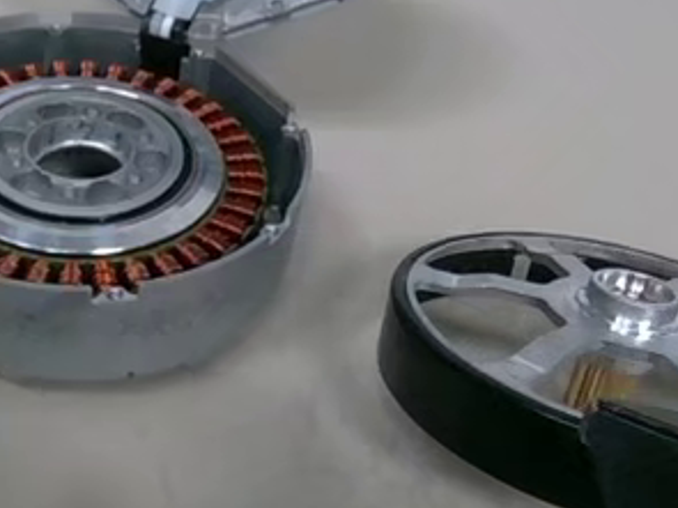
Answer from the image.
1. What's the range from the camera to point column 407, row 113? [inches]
10.1
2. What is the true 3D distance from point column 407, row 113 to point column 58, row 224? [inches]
4.7
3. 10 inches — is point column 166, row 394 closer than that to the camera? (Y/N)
Y
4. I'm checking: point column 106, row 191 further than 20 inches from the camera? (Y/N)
N
